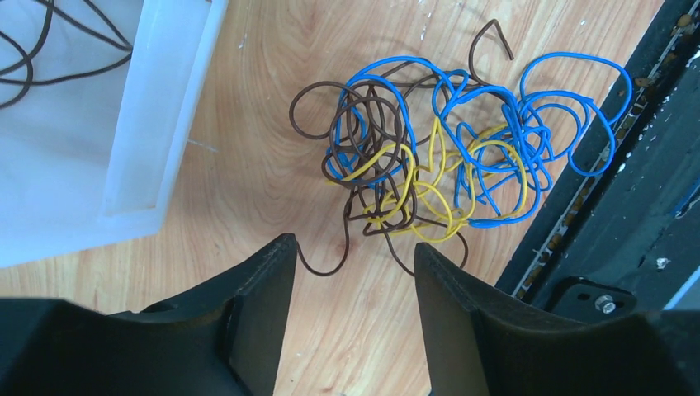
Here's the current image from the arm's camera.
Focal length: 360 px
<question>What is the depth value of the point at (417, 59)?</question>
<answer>Close to 6.9 in.</answer>
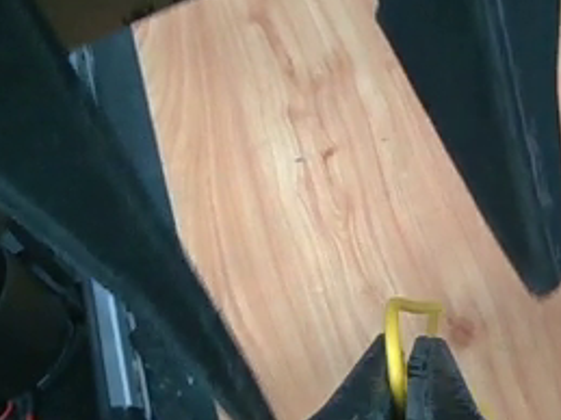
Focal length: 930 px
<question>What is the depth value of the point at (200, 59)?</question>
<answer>Close to 22.4 in.</answer>
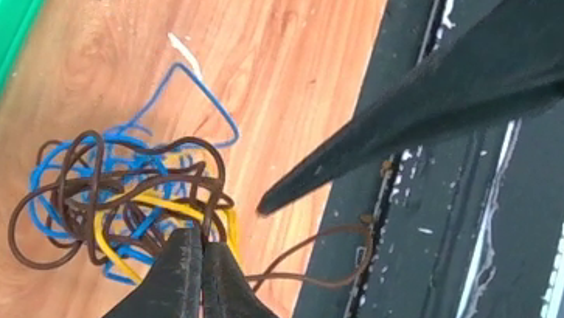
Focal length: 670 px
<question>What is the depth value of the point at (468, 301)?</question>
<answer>Close to 17.2 in.</answer>
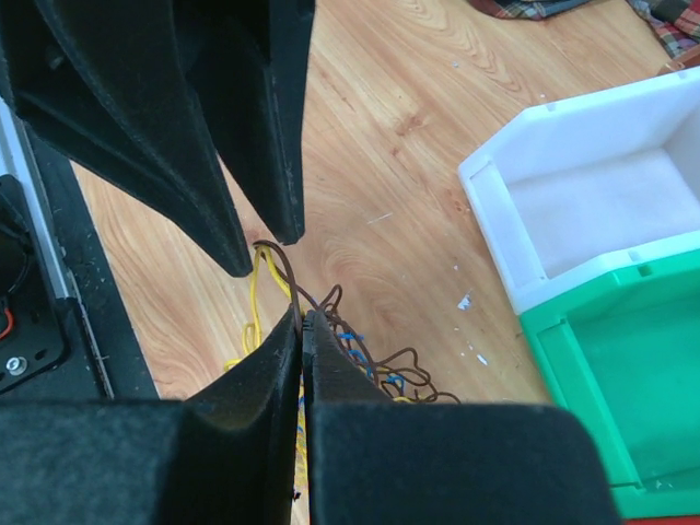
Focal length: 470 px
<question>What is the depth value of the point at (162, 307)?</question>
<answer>Close to 14.2 in.</answer>
